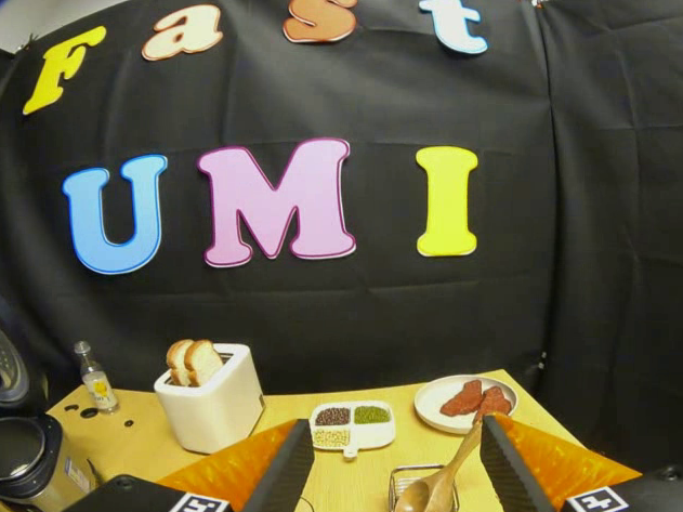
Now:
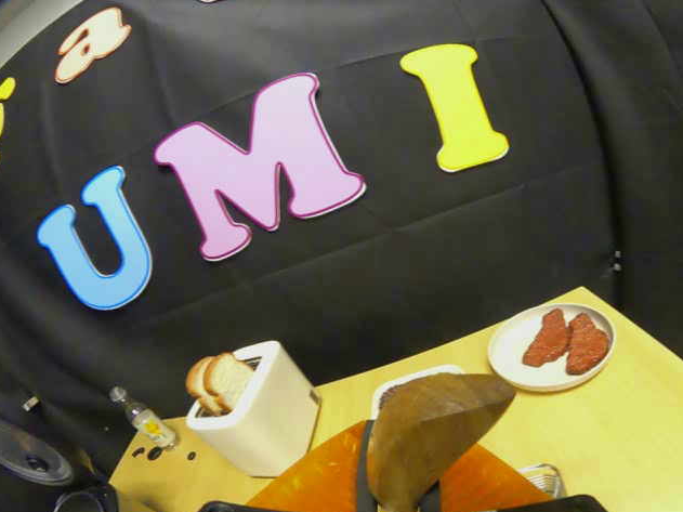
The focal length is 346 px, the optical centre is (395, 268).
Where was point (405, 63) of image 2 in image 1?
[420, 155]
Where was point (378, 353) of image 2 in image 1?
[322, 382]
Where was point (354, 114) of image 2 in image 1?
[367, 186]
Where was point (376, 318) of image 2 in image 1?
[325, 354]
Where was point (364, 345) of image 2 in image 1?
[307, 374]
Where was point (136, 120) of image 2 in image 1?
[194, 124]
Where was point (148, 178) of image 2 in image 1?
[185, 177]
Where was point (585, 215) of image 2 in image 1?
[522, 313]
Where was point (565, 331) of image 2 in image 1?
[479, 396]
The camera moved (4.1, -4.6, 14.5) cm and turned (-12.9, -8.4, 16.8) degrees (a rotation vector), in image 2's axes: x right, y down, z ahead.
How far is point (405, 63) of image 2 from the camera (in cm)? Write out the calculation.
In image 1: (420, 155)
Lens distortion: too large to triangulate
Estimated depth ≈ 60.5 cm
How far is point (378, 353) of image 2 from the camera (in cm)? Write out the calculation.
In image 1: (322, 382)
Lens distortion: too large to triangulate
Estimated depth ≈ 76.4 cm
